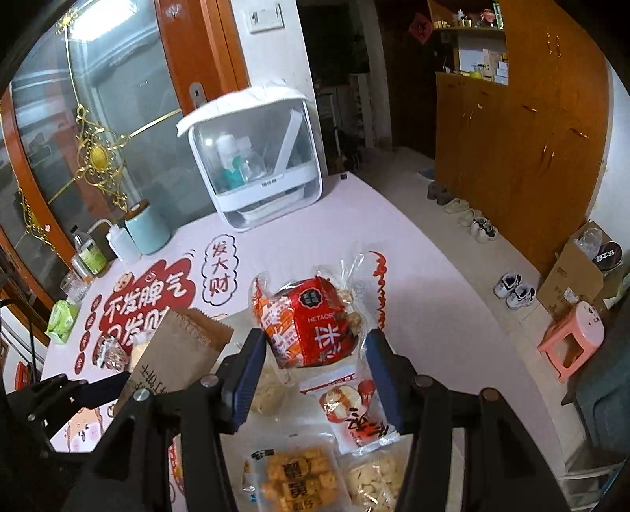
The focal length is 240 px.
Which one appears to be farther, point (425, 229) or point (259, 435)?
point (425, 229)

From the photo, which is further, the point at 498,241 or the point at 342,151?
the point at 342,151

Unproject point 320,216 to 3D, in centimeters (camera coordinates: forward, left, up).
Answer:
(54.0, -1.1, 12.6)

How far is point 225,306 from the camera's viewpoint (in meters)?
0.40

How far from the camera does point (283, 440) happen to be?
213 millimetres

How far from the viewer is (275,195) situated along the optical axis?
51.3 cm

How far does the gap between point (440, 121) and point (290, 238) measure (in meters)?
1.86

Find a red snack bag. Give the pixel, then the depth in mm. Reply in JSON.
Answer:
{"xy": [311, 319], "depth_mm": 117}

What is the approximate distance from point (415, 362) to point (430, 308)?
9.1 centimetres

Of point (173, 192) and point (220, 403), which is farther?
point (173, 192)

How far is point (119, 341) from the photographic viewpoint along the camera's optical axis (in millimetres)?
375

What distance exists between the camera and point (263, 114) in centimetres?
40.6

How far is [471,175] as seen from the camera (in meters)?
1.46

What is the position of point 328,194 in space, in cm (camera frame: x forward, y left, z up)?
(60.4, -3.3, 20.0)

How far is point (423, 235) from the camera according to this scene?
0.44 metres

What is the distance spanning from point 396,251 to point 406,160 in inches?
99.03

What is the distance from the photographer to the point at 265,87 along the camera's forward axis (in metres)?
0.39

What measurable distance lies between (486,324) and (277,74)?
69.8cm

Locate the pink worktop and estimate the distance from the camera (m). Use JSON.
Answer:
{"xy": [414, 315], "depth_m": 0.328}
